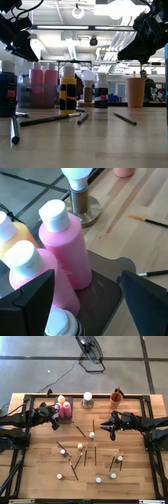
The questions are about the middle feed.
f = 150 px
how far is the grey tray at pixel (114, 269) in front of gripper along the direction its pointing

15.5 centimeters

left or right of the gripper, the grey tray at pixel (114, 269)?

right

